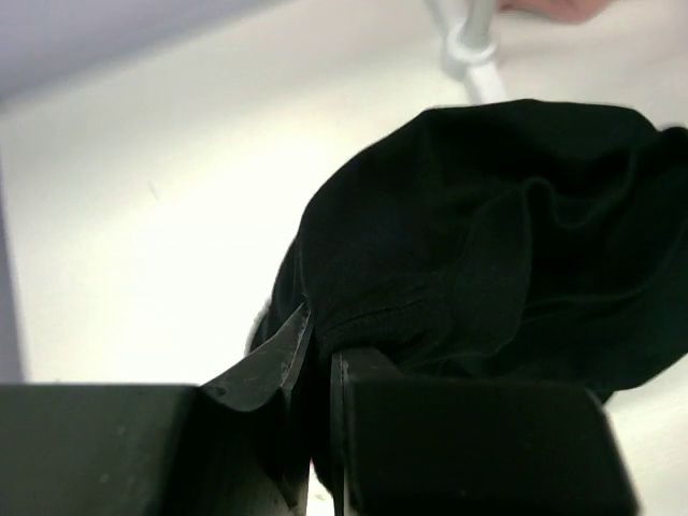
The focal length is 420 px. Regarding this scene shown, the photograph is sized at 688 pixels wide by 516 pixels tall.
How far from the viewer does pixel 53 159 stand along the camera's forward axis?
51.4cm

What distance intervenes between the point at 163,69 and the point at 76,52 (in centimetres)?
13.2

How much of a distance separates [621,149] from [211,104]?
1.455 ft

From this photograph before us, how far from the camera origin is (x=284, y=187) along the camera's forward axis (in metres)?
0.466

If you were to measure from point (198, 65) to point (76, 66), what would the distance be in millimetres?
171

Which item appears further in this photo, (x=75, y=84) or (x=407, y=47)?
(x=75, y=84)

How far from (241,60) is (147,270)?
274 mm

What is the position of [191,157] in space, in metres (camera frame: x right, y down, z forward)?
(-0.172, -0.125, 0.488)

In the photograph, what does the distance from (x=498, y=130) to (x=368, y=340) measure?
0.144 metres

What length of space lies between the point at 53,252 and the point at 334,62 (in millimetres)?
398

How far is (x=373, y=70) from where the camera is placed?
48.0 cm

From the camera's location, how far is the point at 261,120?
48.6 centimetres

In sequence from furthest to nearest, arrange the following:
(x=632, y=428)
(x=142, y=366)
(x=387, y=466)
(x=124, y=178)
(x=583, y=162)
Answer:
(x=124, y=178)
(x=142, y=366)
(x=632, y=428)
(x=583, y=162)
(x=387, y=466)

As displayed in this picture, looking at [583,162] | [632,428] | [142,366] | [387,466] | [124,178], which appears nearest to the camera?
[387,466]

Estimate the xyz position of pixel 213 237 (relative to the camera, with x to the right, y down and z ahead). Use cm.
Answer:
(-14.0, -3.0, 46.5)

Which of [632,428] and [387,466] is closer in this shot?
[387,466]

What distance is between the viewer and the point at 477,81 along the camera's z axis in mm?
441

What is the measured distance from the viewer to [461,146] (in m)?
0.217

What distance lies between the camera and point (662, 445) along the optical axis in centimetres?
36.9

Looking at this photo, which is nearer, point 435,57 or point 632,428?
point 632,428

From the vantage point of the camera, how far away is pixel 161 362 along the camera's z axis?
44.4 centimetres

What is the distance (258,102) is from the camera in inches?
19.36

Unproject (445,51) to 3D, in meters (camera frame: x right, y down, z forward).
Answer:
(0.117, -0.236, 0.460)
